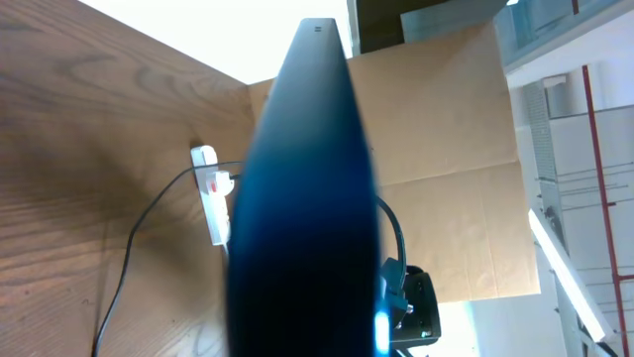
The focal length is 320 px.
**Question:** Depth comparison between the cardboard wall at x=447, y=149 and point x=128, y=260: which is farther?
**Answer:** the cardboard wall at x=447, y=149

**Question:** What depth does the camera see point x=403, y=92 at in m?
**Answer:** around 0.948m

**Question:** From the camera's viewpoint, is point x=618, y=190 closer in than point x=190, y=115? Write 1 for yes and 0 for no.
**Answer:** 0

